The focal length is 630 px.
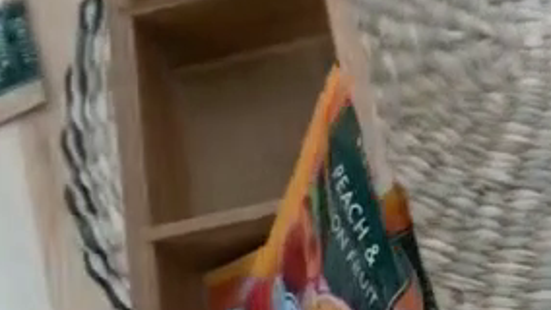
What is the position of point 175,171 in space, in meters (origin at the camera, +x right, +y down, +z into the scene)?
(-0.033, 0.006, 0.219)

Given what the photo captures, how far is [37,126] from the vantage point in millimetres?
277

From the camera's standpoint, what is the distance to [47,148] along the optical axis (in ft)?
0.892

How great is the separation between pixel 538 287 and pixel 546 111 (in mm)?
65

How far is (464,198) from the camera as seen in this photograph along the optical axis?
0.711 feet

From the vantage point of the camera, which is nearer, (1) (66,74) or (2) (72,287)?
(2) (72,287)

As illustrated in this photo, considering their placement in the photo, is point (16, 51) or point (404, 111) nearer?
point (404, 111)

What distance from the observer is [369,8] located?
25.5 centimetres

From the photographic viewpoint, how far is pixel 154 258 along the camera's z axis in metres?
0.184

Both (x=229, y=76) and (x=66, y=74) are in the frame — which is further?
(x=66, y=74)

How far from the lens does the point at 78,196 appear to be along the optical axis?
0.255 metres

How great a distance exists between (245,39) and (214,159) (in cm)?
4.5

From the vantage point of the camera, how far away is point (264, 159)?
23.0 cm

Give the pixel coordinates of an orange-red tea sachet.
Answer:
(317, 293)

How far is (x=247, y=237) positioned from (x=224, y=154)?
0.054 metres

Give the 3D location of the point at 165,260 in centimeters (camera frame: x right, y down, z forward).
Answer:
(-3.2, 3.1, 18.8)

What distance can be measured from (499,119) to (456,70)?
2.5 centimetres

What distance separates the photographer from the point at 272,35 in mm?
237
